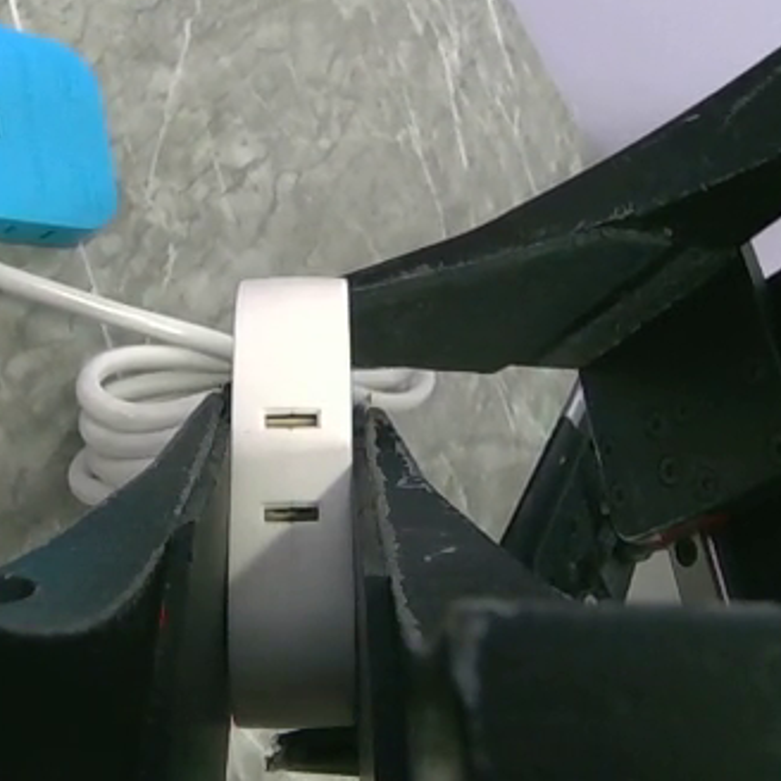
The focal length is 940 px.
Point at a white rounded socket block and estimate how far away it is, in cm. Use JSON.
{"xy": [289, 460], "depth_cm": 11.7}
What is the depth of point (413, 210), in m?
0.461
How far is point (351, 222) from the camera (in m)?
0.418
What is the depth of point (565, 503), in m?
0.460
